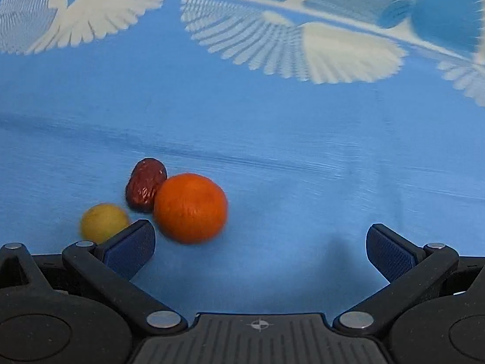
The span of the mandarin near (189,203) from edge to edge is four centimetres.
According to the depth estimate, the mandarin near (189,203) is fifteen centimetres from the camera.
